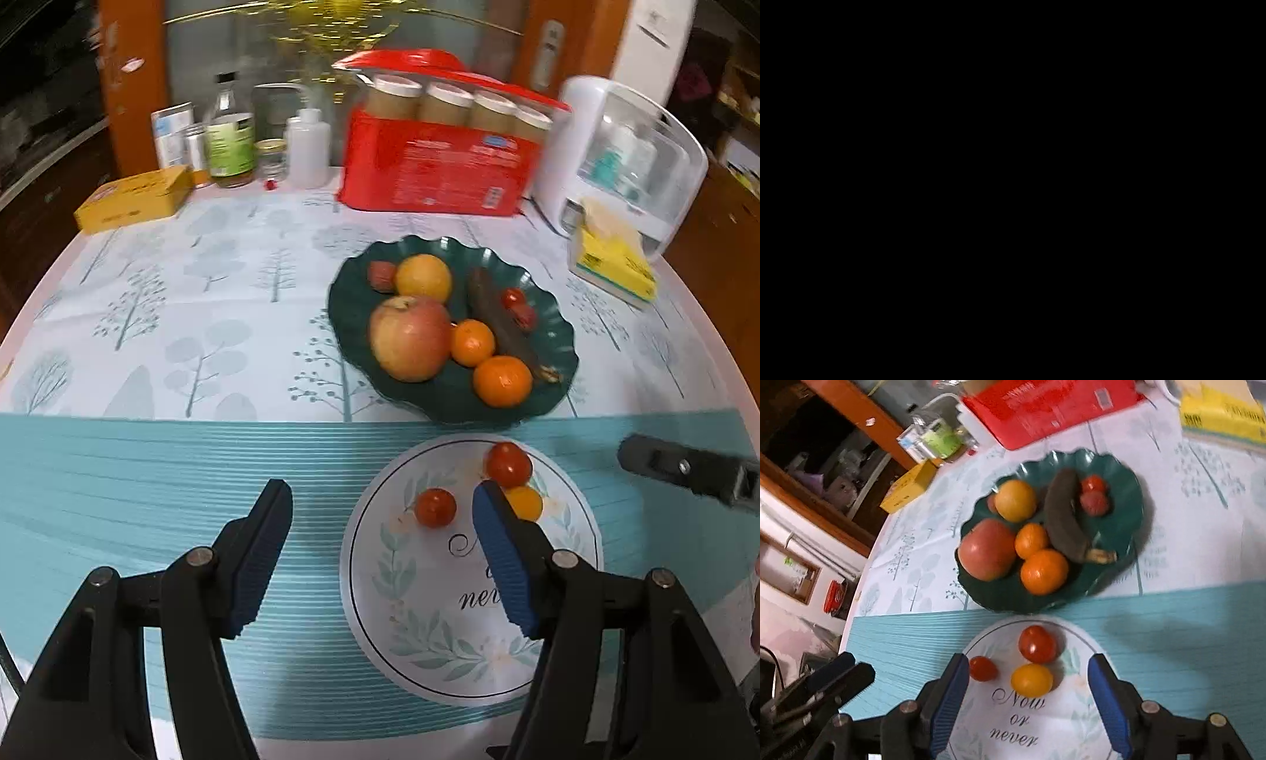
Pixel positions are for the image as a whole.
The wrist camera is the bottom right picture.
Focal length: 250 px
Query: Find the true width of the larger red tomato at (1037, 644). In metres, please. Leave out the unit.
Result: 0.038
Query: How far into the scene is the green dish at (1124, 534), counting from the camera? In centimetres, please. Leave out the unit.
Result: 21.6
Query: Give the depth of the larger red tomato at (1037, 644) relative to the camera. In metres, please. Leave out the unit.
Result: 0.209
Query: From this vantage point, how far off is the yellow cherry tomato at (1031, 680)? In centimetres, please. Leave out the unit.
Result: 19.6
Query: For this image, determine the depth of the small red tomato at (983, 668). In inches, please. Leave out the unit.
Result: 9.1
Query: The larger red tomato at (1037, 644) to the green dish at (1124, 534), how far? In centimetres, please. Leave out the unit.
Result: 12.9
